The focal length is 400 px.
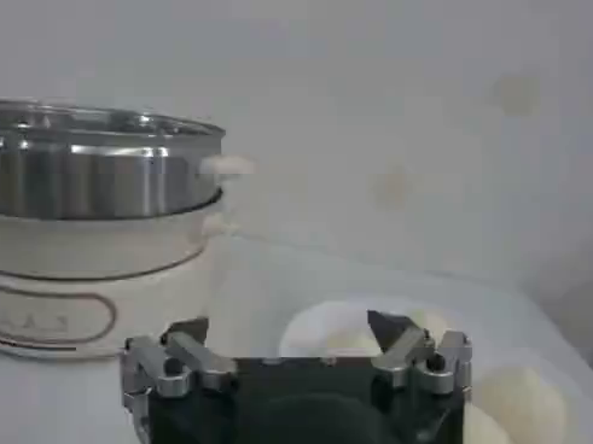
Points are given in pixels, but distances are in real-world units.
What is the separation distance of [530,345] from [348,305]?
0.234 m

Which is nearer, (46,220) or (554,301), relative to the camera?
(46,220)

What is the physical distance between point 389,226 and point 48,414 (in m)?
0.577

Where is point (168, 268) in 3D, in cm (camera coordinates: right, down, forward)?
(-13.4, 4.8, 40.2)

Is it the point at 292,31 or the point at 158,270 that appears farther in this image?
the point at 292,31

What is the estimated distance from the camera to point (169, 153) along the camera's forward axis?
14.18 inches

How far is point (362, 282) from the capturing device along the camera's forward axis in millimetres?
640

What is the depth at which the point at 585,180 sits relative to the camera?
652mm

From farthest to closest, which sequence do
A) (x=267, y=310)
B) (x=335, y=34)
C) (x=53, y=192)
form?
1. (x=335, y=34)
2. (x=267, y=310)
3. (x=53, y=192)

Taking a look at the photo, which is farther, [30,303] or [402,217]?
[402,217]

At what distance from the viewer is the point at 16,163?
0.307 meters

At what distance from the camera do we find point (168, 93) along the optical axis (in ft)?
2.372

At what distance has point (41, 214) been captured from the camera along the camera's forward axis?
12.63 inches

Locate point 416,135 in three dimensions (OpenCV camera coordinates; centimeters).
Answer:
(19.9, -14.4, 67.4)

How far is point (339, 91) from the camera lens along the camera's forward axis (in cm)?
67.4

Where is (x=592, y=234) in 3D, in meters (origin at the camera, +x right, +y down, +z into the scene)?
(0.487, 0.021, 0.673)

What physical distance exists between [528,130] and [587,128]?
8.2 cm

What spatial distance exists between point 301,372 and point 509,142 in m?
0.651

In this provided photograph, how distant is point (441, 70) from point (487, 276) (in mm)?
363

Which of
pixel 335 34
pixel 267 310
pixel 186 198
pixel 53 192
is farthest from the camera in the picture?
pixel 335 34

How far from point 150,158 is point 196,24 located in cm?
44.6

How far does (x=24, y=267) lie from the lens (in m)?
0.339

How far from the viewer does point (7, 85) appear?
76.7cm
